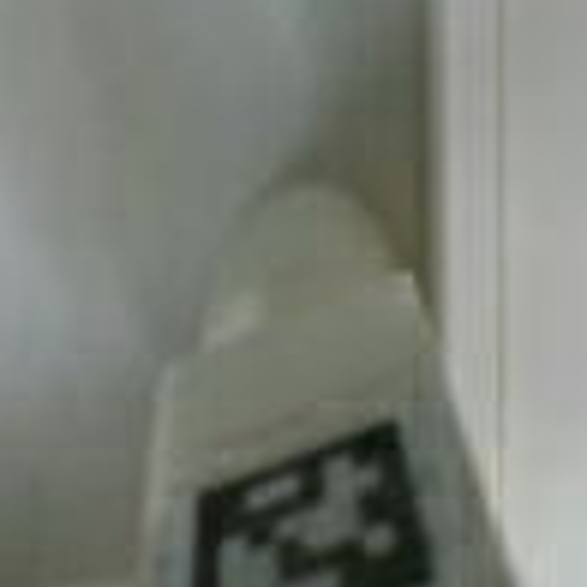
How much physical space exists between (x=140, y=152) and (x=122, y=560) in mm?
38

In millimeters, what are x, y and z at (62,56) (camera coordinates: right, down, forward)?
(-34, -20, 142)

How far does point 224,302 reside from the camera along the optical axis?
0.14 m

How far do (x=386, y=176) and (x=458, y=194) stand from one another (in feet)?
0.09

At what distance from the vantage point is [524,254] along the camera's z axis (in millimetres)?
117

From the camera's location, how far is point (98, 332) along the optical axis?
14.9cm

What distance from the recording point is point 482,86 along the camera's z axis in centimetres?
11.4

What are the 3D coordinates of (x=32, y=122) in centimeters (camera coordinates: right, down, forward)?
(-3.9, -1.4, 14.4)

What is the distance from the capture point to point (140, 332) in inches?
5.87

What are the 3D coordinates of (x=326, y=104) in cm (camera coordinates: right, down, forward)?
(0.5, -1.6, 14.2)

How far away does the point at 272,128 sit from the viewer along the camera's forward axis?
5.63 inches

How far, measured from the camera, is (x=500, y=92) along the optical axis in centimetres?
11.4

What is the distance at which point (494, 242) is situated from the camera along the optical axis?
0.12 m

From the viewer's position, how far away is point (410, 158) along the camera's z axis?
14.3 cm

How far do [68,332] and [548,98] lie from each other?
0.08m

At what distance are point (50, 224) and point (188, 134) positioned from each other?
23 millimetres
